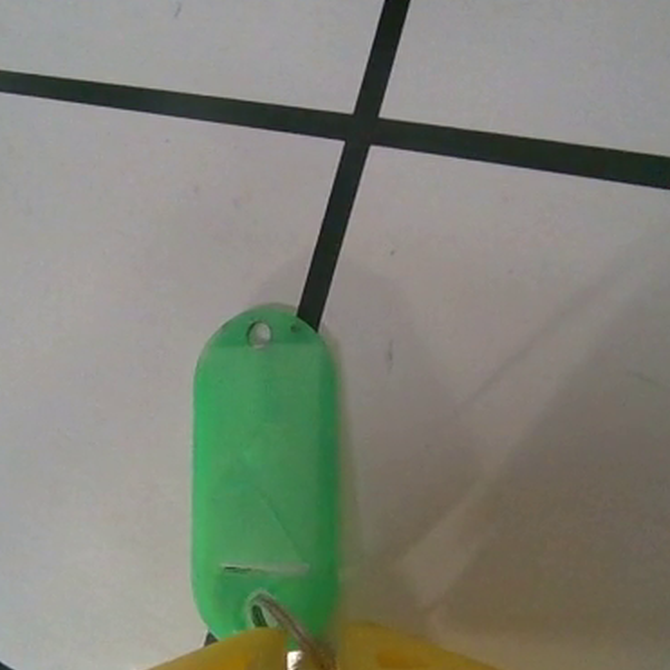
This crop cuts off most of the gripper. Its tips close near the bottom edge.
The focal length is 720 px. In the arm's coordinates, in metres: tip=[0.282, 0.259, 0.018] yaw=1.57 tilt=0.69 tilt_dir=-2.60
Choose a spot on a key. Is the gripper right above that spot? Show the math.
Key: at (262, 474)
Going straight down, the gripper lands at: (316, 660)
Gap right in the image ~ -0.008 m
Gap up in the image ~ 0.025 m
Image right, in the arm's axes = (cos(yaw), sin(yaw)) = (cos(1.57), sin(1.57)) = (0.001, 1.000)
Image up, in the arm's axes = (-sin(yaw), cos(yaw)) = (-1.000, 0.001)
Move = gap right * image right + gap up * image up = -0.008 * (0.001, 1.000) + 0.025 * (-1.000, 0.001) = (-0.025, -0.008) m
Target = tip + move = (0.282, 0.259) + (-0.025, -0.008) = (0.257, 0.251) m
Distance to move = sqrt((-0.025)**2 + (-0.008)**2) = 0.026 m
Lined up (within 0.02 m)? 0.026 >= 0.02, so no
